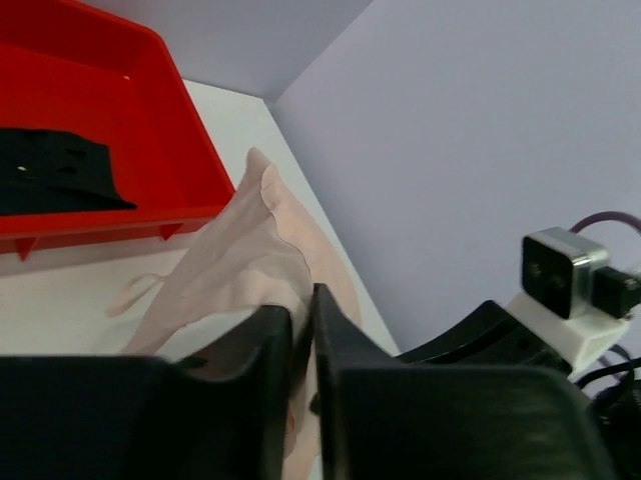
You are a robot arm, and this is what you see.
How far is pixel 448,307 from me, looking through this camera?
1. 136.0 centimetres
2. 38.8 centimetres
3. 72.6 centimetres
3. 72.6 centimetres
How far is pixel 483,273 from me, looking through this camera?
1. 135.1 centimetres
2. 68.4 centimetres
2. 68.4 centimetres
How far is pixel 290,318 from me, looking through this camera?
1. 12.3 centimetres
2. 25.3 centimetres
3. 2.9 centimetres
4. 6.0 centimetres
1. 12.3 centimetres
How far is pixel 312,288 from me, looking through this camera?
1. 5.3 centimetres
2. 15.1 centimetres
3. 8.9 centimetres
2. 15.1 centimetres
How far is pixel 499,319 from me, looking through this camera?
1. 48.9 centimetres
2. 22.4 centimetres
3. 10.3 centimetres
2. 22.4 centimetres
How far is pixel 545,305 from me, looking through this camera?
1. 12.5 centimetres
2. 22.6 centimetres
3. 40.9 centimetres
2. 22.6 centimetres
